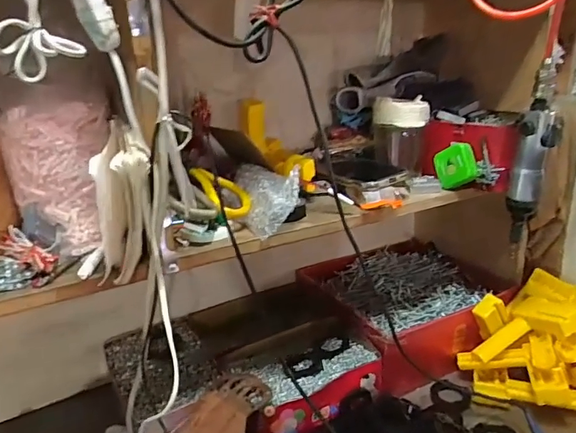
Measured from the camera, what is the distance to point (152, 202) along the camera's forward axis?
1.438 feet

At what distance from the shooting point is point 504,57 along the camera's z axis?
718mm

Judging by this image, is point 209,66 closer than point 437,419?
No

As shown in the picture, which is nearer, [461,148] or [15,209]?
[15,209]

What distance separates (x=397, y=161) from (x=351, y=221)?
16.9cm

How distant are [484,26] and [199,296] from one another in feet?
2.115

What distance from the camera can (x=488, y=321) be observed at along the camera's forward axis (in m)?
0.708

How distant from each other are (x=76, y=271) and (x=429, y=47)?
70.2 centimetres

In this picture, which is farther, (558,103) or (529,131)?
(558,103)

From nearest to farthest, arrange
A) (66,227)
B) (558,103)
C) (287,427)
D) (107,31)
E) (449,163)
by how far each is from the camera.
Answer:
(107,31), (66,227), (287,427), (449,163), (558,103)

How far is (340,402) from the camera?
0.629 m

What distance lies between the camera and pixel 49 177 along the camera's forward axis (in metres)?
0.479

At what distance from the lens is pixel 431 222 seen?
899 mm

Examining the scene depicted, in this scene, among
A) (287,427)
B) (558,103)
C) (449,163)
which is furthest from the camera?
(558,103)

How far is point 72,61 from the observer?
48.7cm

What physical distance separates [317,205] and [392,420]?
0.306m

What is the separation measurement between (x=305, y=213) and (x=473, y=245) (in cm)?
36.6

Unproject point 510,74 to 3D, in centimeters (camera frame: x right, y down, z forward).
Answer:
(34.2, -21.8, 71.0)

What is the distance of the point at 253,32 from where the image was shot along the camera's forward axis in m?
0.453

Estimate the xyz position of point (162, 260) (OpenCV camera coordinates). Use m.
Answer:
(-0.127, 0.044, 0.470)

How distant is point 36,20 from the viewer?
349 mm

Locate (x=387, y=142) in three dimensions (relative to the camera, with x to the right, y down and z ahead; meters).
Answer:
(0.153, -0.114, 0.712)

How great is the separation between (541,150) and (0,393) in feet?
2.702
